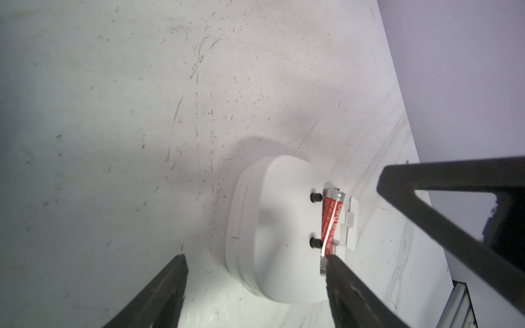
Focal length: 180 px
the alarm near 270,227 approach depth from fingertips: 2.2 centimetres
